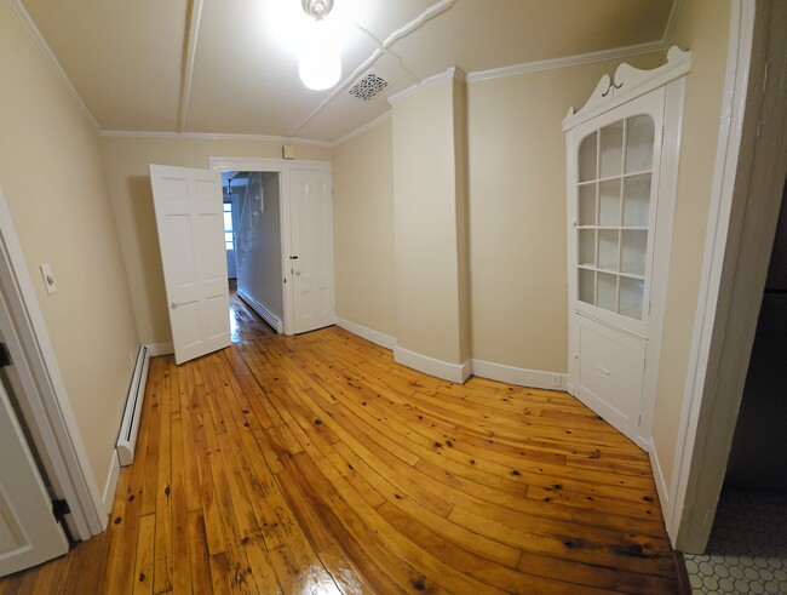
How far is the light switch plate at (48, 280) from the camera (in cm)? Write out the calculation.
Edge pixels: (45, 263), (53, 293)
True size: about 14.8 cm
Size in pixels = sqrt((53 - 45)^2 + (293 - 263)^2) = 31 px
Focal length: about 310 px
Depth = focal length * true size / size in pixels = 310 * 14.8 / 31 = 148.0 cm
